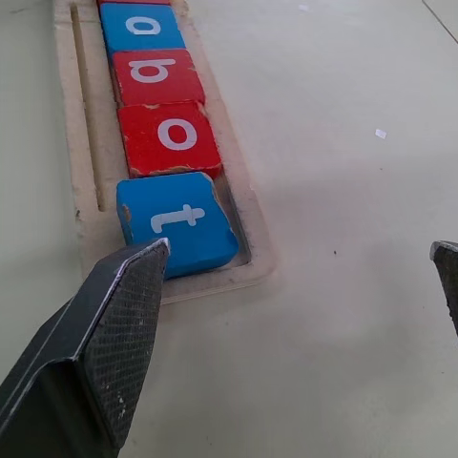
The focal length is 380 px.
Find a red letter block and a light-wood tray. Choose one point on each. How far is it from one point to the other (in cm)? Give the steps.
Red letter block: pixel (169, 138), depth ≈ 13.0 cm
Light-wood tray: pixel (91, 118), depth ≈ 13.2 cm
Gap across the image ≈ 2.9 cm
Depth gap = 13.2 − 13.0 = 0.2 cm
Straight-line distance = √(gap across the image² + depth gap²) = √(2.9² + 0.2²) = 2.9 cm
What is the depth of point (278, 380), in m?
0.106
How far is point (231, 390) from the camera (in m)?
0.102
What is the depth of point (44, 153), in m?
0.124
